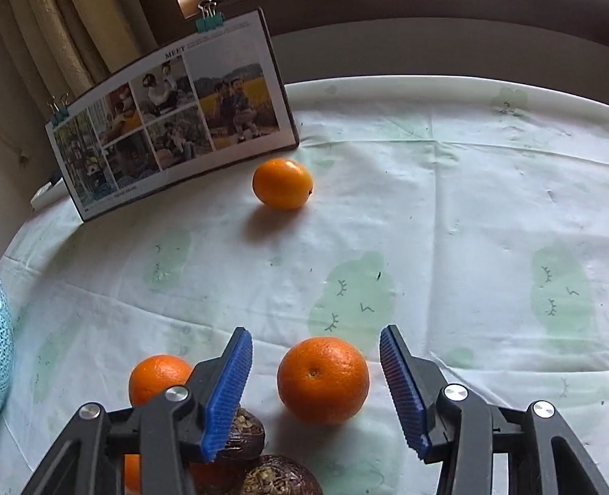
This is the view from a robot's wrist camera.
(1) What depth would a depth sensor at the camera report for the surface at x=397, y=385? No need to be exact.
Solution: About 9 cm.
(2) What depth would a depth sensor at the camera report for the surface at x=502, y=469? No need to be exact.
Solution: 9 cm from the camera.
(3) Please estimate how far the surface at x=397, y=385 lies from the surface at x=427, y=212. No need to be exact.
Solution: About 13 cm apart.
